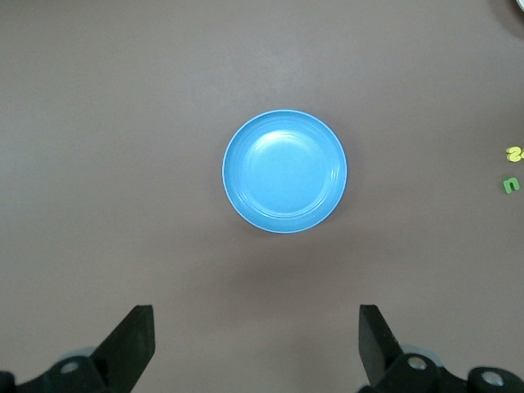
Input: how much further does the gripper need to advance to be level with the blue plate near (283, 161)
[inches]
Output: about 16.1 in
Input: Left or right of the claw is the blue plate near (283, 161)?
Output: right
